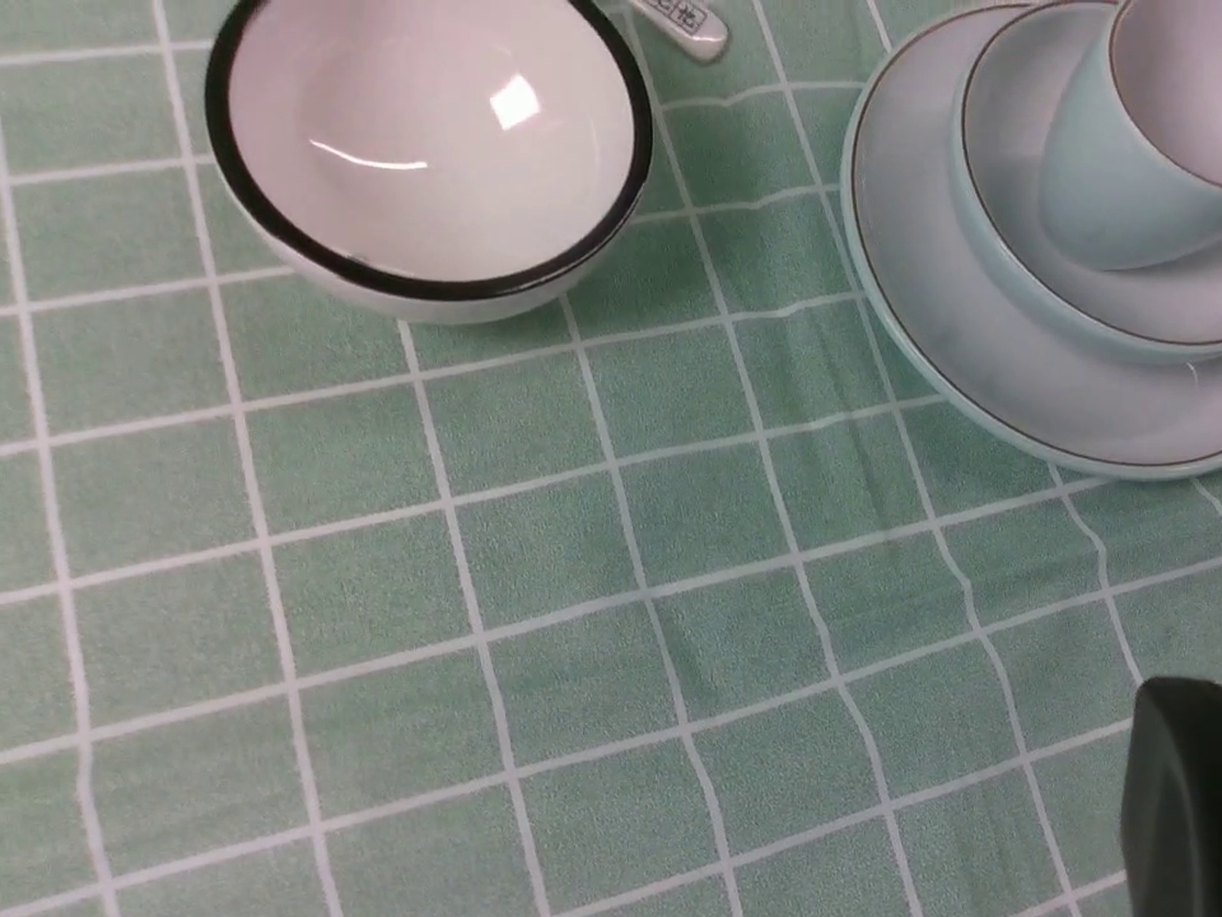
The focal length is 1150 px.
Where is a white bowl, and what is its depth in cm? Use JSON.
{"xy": [433, 122], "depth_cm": 33.0}
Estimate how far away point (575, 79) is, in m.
0.328
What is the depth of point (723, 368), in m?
0.358
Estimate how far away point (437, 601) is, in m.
0.314
